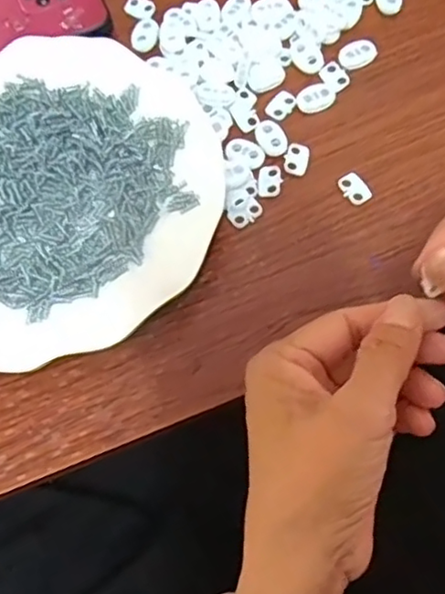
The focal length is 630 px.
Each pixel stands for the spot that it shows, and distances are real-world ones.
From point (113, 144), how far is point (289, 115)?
0.101 meters

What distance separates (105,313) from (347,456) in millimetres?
149

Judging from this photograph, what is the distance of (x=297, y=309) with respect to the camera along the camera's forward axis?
32.5cm

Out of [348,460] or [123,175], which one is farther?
[123,175]

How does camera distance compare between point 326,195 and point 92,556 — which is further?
point 92,556

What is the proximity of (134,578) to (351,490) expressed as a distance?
10.36 inches

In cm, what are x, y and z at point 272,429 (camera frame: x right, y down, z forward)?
(1.9, 5.1, 23.8)

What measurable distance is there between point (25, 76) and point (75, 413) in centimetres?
19.4

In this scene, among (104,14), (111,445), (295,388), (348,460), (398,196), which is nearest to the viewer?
(348,460)

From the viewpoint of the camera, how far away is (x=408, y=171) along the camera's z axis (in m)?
0.347

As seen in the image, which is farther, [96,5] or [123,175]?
[96,5]

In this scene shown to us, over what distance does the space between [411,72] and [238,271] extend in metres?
0.163

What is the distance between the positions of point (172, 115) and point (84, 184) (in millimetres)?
61

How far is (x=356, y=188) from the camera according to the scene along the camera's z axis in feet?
1.127

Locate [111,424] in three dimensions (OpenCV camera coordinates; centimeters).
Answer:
(-5.5, 6.3, 30.8)

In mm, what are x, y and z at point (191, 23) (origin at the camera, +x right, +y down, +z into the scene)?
(-19, -165, 387)

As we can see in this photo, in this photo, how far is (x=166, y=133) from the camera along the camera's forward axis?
34.7 centimetres

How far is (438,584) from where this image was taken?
37.4cm

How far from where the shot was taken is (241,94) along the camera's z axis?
1.209 ft

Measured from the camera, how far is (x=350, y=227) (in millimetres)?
338

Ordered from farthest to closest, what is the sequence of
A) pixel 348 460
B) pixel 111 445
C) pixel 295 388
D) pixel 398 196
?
pixel 398 196 → pixel 111 445 → pixel 295 388 → pixel 348 460

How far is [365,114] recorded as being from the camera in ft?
1.189

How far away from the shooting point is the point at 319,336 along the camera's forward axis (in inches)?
10.33
